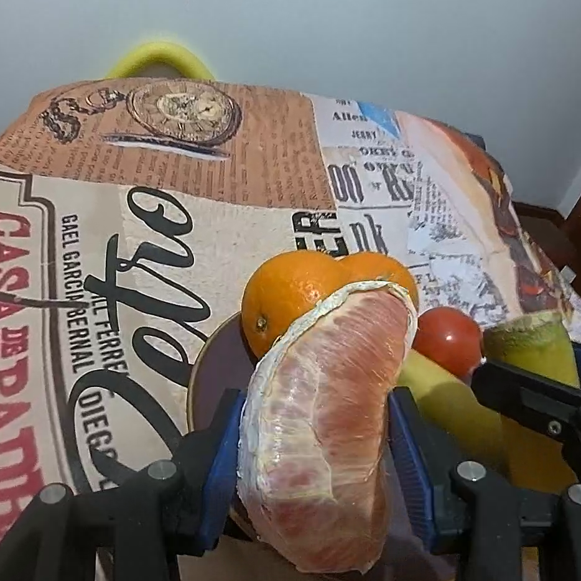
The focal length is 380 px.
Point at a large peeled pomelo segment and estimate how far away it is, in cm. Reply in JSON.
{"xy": [312, 496], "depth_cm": 8.8}
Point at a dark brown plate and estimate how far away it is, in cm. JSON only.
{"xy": [226, 364], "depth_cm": 18.6}
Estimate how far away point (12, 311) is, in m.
0.180
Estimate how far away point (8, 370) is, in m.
0.152
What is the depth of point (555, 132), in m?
1.451
